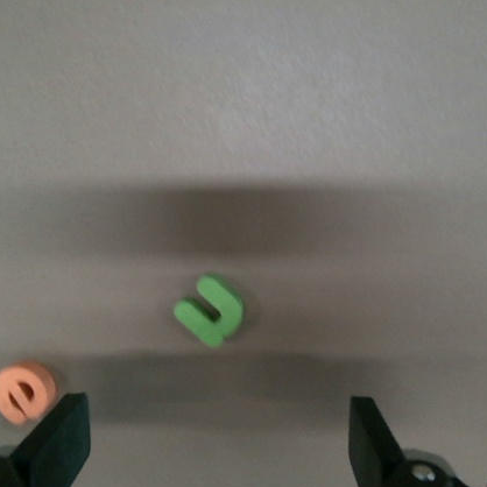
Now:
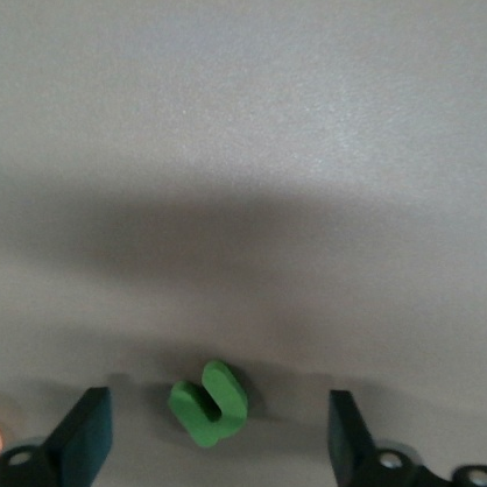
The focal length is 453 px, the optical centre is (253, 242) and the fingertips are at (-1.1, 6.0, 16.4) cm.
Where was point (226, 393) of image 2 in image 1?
[221, 296]
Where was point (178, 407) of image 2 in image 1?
[184, 316]
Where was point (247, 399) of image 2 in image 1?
[241, 300]
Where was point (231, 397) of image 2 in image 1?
[225, 298]
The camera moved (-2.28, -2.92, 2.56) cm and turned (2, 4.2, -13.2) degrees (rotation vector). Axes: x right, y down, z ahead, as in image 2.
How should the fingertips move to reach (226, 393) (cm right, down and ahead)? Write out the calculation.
In image 1: (221, 296)
Lens distortion: small
Corrected for the turn = (221, 296) rotated by (-2, -4.2, 13.2) degrees = (174, 300)
Disparity in y = 300 - 393 = -93 px
Pixels from centre = 300 - 242 = 58 px
Depth = (focal length * move down - pixels from centre * move ahead) / disparity = (453 * (-2.92) - 58 * 2.56) / (-93) = (-1322.76 - 148.48) / (-93) = -1471.24 / (-93) = 15.8 cm
Right of the camera = (x - centre x) * depth / focal length = (226 - 253) * 15.8 / 453 = -0.9 cm
Down from the camera = (y - centre y) * depth / focal length = (393 - 242) * 15.8 / 453 = 5.3 cm
From the fingertips = (right, down, depth) - fingertips = (-0.9, 5.3, 15.8) - (-1.1, 6.0, 16.4) = (0.2, -0.7, -0.6) cm
Between the fingers? yes
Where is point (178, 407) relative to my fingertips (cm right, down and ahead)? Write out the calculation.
In image 1: (184, 316)
Lens distortion: small
Corrected for the turn = (184, 316) rotated by (-2, -4.2, 13.2) degrees = (132, 311)
Disparity in y = 311 - 407 = -96 px
Pixels from centre = 311 - 242 = 69 px
Depth = (focal length * move down - pixels from centre * move ahead) / disparity = (453 * (-2.92) - 69 * 2.56) / (-96) = (-1322.76 - 176.64) / (-96) = -1499.4 / (-96) = 15.6 cm
Right of the camera = (x - centre x) * depth / focal length = (178 - 253) * 15.6 / 453 = -2.6 cm
Down from the camera = (y - centre y) * depth / focal length = (407 - 242) * 15.6 / 453 = 5.7 cm
From the fingertips = (right, down, depth) - fingertips = (-2.6, 5.7, 15.6) - (-1.1, 6.0, 16.4) = (-1.5, -0.3, -0.8) cm
Between the fingers? yes
